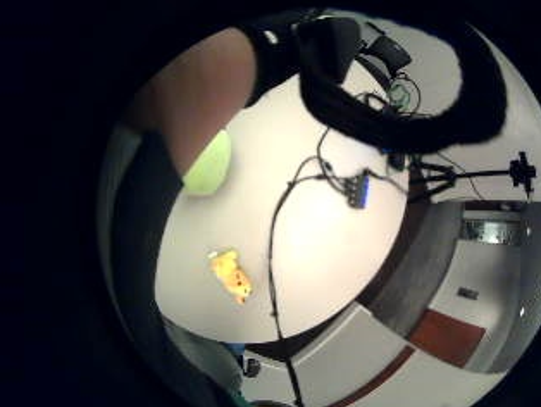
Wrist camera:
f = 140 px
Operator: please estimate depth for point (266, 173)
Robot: 29.1 centimeters
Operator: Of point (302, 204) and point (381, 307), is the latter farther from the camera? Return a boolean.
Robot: true
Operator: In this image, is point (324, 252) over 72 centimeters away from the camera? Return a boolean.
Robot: false
